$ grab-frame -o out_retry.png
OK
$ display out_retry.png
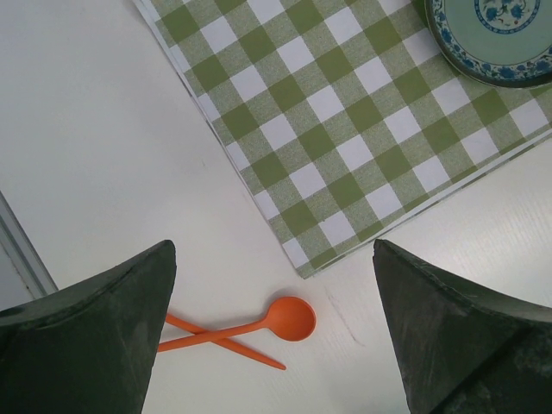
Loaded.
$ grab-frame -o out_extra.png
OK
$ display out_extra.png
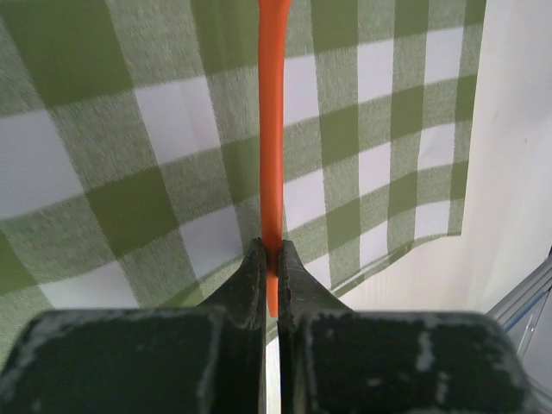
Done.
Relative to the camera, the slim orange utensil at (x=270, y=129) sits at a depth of 10.6 cm.
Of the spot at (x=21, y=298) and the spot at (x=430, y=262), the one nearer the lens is the spot at (x=21, y=298).
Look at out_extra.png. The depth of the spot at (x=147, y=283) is 12.6 cm.
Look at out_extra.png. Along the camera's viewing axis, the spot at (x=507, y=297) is 42.5 cm out.
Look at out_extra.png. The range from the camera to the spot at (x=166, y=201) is 11.9 cm.
